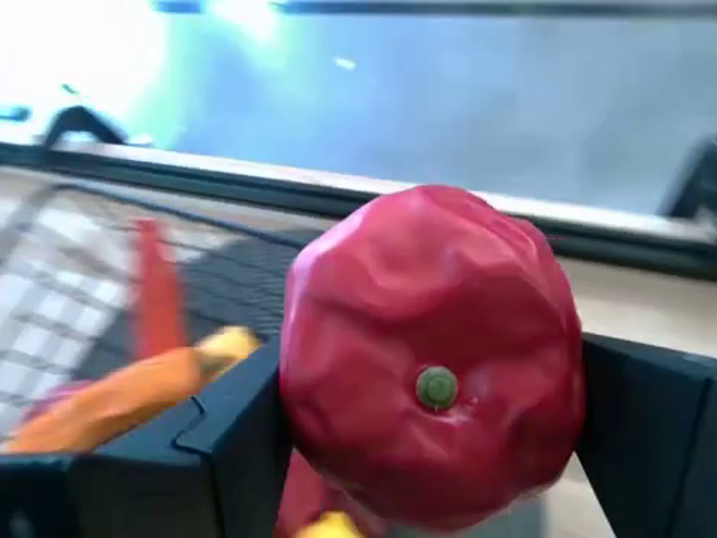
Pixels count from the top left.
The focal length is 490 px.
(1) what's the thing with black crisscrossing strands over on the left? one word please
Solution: net
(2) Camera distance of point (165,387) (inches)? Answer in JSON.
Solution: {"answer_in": 10.6}
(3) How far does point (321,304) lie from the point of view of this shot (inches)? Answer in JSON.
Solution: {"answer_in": 3.1}
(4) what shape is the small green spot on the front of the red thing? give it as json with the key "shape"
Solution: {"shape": "round"}
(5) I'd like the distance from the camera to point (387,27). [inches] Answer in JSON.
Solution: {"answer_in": 72.4}
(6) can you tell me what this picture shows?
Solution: a gripper with dark jaws is holding a wrinkled red object with a small green dot on it, with a black net, some blurry orange, red and yellow items and a window-like pane behind it.
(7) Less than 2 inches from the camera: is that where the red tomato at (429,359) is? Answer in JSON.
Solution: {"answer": false}
